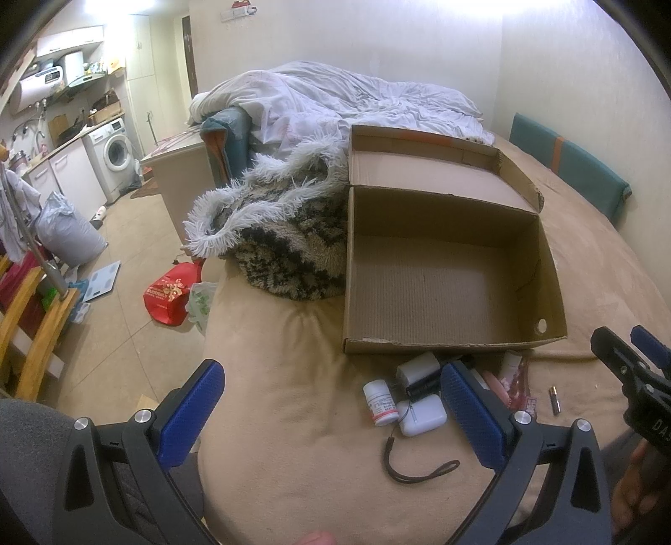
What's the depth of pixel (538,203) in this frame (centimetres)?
27.8 cm
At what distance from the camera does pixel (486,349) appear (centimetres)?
24.3 cm
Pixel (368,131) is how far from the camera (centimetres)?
38.7 cm
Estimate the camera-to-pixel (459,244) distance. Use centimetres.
37.3 cm
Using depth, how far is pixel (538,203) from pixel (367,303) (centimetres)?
30.3 cm
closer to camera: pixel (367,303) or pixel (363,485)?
pixel (363,485)
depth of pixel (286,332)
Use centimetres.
32.8 cm
